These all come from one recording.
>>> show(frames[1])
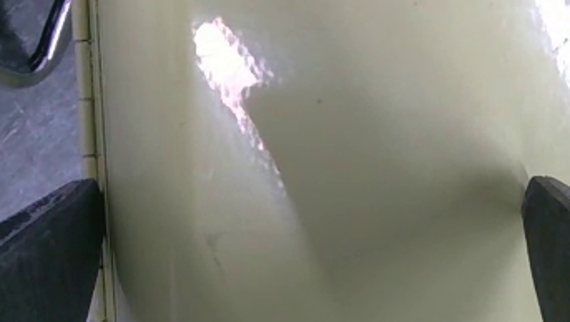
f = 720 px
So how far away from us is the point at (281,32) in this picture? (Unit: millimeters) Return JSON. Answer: {"value_mm": 128}
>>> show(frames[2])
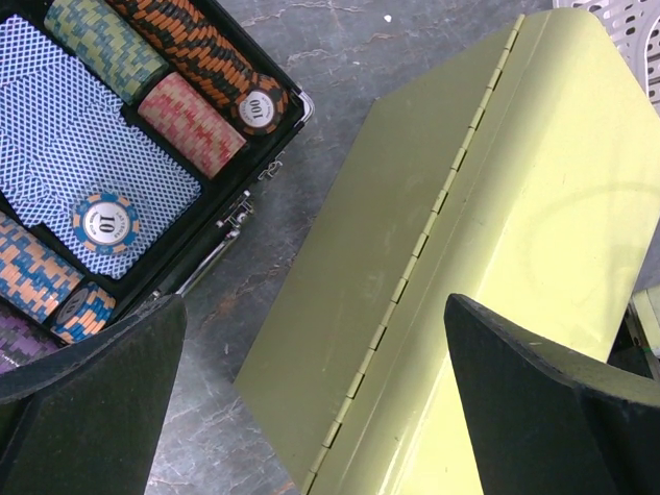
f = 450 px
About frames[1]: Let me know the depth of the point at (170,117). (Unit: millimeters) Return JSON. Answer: {"value_mm": 129}
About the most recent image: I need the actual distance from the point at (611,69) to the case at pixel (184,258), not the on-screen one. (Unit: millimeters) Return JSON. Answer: {"value_mm": 287}
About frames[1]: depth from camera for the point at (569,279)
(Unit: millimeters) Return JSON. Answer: {"value_mm": 122}
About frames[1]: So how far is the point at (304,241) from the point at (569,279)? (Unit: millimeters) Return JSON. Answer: {"value_mm": 47}
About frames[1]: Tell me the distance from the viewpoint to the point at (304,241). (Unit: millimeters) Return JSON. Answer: {"value_mm": 135}
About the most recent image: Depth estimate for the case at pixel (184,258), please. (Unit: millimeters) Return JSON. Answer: {"value_mm": 322}
